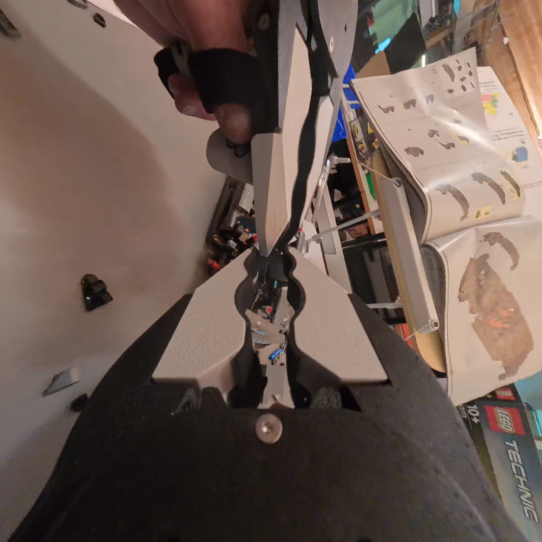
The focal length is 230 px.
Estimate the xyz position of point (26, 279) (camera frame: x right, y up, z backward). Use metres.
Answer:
(-0.137, -0.005, -0.127)

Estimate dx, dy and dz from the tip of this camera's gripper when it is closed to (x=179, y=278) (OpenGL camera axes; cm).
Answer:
(-8.4, -2.1, -5.4)

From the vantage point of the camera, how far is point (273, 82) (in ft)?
0.307

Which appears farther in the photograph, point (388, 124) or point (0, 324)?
point (388, 124)

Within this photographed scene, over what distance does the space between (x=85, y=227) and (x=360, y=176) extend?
1776 millimetres

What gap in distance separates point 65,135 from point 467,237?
438mm

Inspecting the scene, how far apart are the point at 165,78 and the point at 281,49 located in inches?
3.30

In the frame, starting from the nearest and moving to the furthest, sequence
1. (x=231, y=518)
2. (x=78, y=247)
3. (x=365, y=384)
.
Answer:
(x=231, y=518) → (x=365, y=384) → (x=78, y=247)

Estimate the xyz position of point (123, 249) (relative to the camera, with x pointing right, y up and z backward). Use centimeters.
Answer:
(-11.2, 1.6, -17.3)

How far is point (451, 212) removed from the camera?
29.6cm

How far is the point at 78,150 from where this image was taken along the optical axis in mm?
162

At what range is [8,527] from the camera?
0.105m

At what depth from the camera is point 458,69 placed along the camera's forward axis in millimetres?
339

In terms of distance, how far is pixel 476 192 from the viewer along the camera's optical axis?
307 millimetres

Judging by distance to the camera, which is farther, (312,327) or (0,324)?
(0,324)

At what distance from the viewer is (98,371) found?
0.145 meters

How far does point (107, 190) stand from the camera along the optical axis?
0.172m

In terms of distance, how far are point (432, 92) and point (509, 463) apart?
582 millimetres

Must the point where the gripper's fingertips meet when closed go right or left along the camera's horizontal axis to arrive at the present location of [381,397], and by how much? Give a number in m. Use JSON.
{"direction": "right", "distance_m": 0.028}

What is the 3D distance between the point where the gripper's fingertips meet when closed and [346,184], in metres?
2.283

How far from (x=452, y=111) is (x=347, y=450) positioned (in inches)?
19.05

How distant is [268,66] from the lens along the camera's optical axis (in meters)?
0.092

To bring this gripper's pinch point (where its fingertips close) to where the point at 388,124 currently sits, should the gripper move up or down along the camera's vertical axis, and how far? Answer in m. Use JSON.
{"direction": "up", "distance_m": 0.191}

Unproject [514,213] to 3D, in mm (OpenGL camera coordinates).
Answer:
(360, 85, -335)

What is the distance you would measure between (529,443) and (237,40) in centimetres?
59.4

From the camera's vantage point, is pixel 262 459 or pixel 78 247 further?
pixel 78 247

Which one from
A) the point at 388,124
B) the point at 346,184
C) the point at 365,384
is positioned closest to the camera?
the point at 365,384
